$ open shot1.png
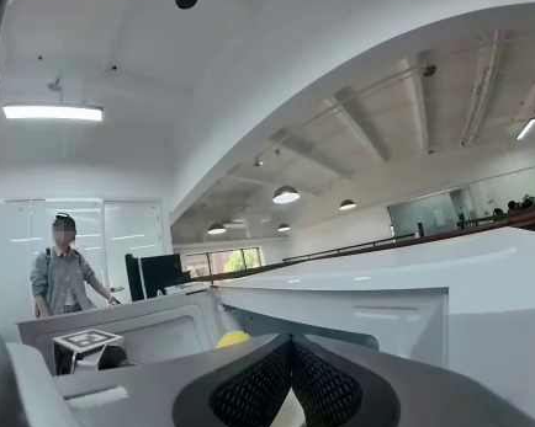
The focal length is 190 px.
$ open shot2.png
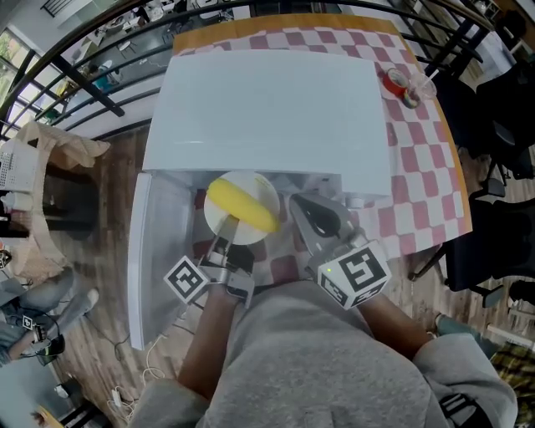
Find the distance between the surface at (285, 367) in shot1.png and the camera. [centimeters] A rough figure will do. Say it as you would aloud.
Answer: eight centimetres
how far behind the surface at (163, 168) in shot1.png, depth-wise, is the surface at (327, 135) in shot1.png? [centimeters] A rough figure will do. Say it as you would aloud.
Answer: fifty centimetres
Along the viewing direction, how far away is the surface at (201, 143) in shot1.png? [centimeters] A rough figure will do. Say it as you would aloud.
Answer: two hundred thirty-one centimetres
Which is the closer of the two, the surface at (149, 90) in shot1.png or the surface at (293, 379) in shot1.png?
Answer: the surface at (293, 379) in shot1.png
